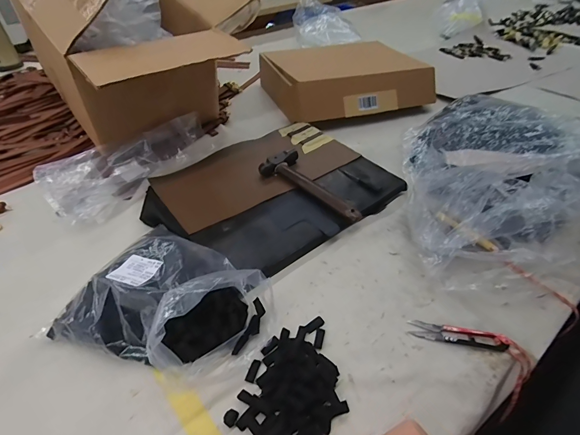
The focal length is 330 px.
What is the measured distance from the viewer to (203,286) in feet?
1.00

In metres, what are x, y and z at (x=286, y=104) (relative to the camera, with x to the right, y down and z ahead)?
(-0.009, -0.259, 0.753)

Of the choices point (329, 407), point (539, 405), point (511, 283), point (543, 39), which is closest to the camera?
point (329, 407)

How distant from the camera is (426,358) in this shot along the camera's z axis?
0.36m

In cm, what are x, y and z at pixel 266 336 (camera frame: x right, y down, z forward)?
(-2.6, 13.0, 35.8)

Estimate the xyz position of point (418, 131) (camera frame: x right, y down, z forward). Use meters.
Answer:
(0.252, -0.169, 0.644)

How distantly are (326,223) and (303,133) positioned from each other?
0.26 metres

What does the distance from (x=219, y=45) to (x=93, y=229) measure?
0.35 meters

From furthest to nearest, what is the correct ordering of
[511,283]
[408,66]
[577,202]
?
[408,66]
[577,202]
[511,283]

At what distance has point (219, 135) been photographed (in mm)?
693

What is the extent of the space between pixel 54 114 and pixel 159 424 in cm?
70.0

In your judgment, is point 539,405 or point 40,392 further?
point 539,405

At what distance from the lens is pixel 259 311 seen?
1.265 ft

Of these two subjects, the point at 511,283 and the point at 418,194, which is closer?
the point at 511,283

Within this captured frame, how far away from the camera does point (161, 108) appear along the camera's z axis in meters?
0.63

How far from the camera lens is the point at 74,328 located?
359 mm

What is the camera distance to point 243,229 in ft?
1.58

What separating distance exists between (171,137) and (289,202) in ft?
0.93

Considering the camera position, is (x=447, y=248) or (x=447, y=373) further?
(x=447, y=248)

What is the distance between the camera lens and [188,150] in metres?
0.63

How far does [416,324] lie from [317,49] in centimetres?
80.6

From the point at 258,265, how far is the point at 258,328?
8.4cm

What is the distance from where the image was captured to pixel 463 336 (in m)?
0.38
